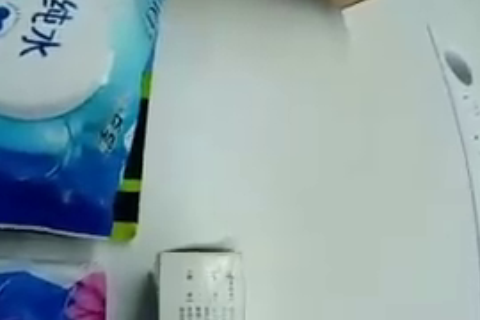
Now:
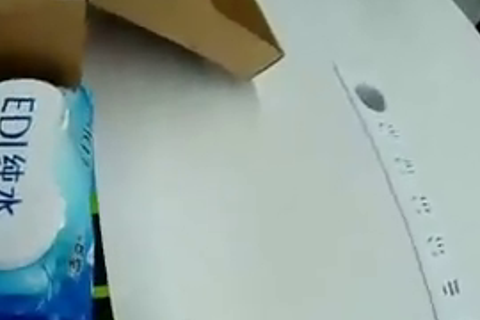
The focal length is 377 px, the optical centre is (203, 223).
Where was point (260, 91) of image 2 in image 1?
[349, 24]
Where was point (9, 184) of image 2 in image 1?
[51, 26]
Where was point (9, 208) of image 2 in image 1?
[43, 50]
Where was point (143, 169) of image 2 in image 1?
[209, 66]
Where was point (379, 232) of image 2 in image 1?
[447, 206]
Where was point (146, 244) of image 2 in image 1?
[196, 145]
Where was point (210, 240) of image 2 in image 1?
[270, 159]
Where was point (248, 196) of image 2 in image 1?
[319, 124]
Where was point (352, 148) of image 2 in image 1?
[435, 111]
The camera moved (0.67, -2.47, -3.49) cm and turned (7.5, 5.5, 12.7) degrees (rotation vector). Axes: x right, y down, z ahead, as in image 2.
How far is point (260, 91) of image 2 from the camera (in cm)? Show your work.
Match in image 1: (349, 24)
Lens distortion: too large to triangulate
Estimated depth ≈ 31.4 cm
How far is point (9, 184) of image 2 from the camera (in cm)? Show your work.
Match in image 1: (51, 26)
Lens distortion: too large to triangulate
Estimated depth ≈ 15.3 cm
